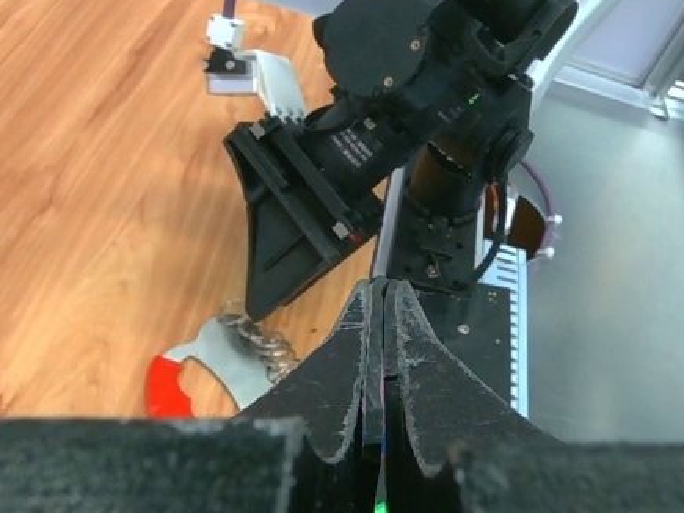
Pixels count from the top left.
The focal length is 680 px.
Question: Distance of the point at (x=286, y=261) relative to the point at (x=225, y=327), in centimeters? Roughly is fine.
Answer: They're about 8 cm apart.

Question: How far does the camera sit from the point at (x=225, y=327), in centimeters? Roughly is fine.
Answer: 48 cm.

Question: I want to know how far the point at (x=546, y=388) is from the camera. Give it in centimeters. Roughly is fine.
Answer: Approximately 51 cm.

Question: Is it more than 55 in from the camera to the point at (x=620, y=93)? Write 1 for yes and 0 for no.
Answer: 0

